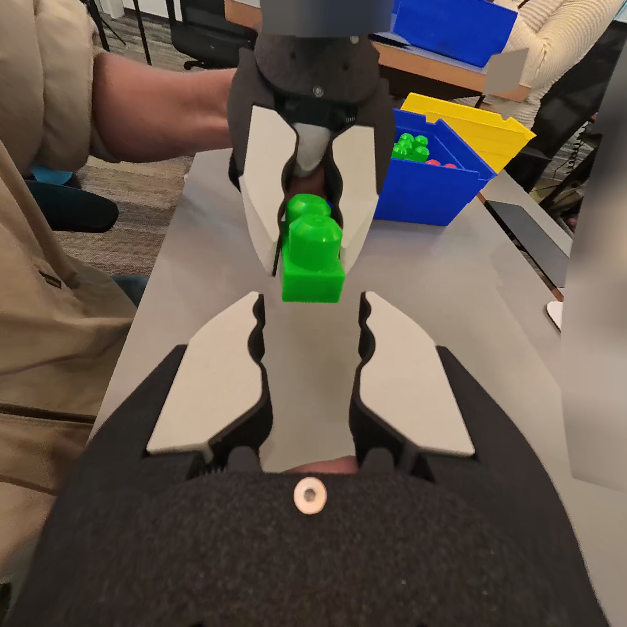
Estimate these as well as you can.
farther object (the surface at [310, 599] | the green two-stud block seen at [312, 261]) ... The green two-stud block seen at [312, 261]
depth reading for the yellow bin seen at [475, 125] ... 55.6 centimeters
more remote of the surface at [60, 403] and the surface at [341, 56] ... The surface at [60, 403]
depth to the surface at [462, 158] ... 46.0 centimeters
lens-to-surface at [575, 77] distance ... 111.1 centimeters
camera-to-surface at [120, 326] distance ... 32.2 centimeters
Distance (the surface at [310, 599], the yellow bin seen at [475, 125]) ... 76.1 centimeters
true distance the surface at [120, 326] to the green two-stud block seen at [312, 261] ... 30.7 centimeters
